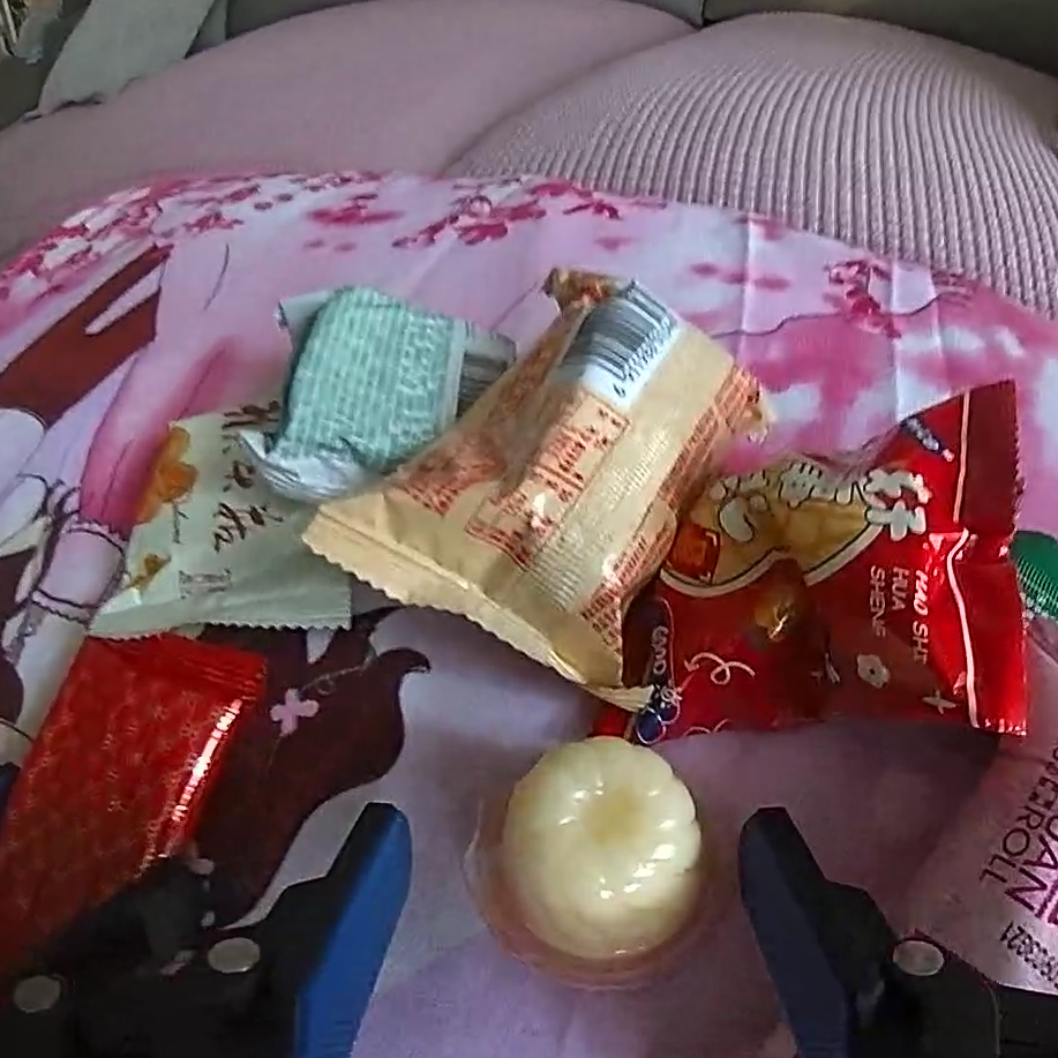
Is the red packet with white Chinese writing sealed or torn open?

It looks sealed.

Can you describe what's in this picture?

Several wrapped snacks and a pale jelly cup lie on a pink flower-patterned cloth over a padded seat, with the blue-tipped jaws of a gripper in front.

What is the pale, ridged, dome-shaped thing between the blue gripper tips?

It looks like a small cup of jelly or pudding.

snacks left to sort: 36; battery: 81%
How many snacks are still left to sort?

36 snacks

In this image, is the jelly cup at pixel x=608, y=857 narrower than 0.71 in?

No

